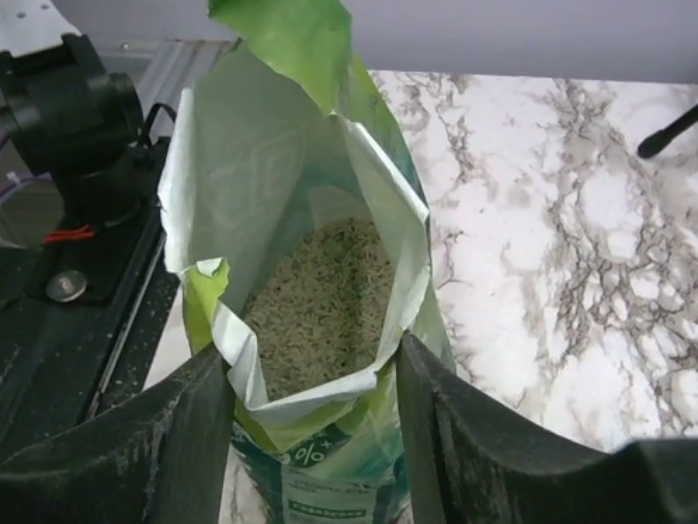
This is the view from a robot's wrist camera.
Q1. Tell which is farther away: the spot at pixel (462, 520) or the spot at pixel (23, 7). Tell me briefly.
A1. The spot at pixel (23, 7) is further away.

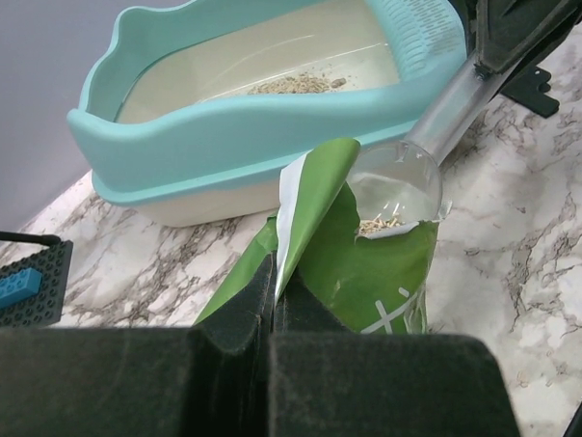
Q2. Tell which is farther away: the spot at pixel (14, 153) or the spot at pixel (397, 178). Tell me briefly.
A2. The spot at pixel (14, 153) is further away.

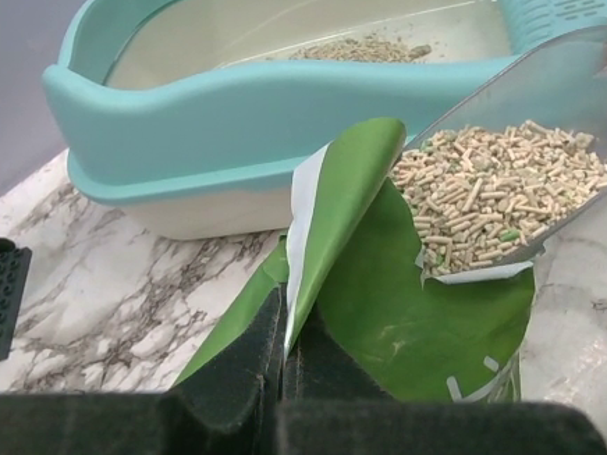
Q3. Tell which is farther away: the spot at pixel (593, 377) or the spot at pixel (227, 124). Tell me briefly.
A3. The spot at pixel (227, 124) is further away.

